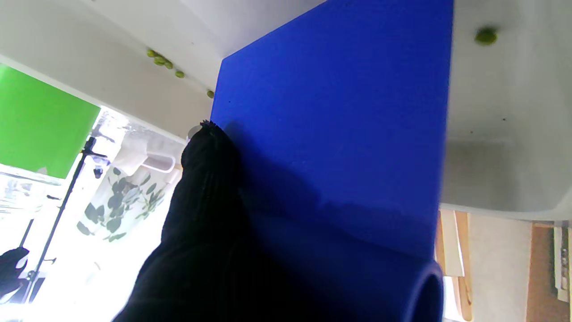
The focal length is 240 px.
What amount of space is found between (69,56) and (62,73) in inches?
0.42

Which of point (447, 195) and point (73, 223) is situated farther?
point (73, 223)

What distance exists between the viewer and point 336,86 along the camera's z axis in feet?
0.239

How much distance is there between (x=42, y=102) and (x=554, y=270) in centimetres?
50.1

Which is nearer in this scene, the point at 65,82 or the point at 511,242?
the point at 65,82

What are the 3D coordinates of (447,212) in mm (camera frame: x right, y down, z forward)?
(247, 71, 358)

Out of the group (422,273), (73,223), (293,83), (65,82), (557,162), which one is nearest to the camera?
(422,273)

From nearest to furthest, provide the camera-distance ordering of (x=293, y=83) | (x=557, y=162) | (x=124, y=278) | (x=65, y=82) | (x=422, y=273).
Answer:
1. (x=422, y=273)
2. (x=293, y=83)
3. (x=557, y=162)
4. (x=65, y=82)
5. (x=124, y=278)

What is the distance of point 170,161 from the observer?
3.386 ft

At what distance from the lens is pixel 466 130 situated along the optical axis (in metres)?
0.140

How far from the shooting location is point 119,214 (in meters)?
0.986

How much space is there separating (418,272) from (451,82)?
0.098 metres

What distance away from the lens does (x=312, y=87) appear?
0.263ft

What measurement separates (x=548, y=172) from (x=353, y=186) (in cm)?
12.9

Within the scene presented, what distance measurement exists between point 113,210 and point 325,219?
1180 mm

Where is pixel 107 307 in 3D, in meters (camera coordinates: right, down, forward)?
(-0.577, 0.477, 0.806)

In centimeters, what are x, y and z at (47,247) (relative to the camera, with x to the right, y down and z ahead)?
(-92.5, 33.3, 95.7)

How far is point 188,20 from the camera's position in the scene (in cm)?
11.9

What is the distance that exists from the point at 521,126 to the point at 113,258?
1147 millimetres

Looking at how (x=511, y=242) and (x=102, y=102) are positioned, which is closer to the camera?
(x=102, y=102)

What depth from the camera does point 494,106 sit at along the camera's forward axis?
114 millimetres

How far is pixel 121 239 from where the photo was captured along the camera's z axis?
93.7 centimetres

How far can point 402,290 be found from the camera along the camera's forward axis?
0.148ft
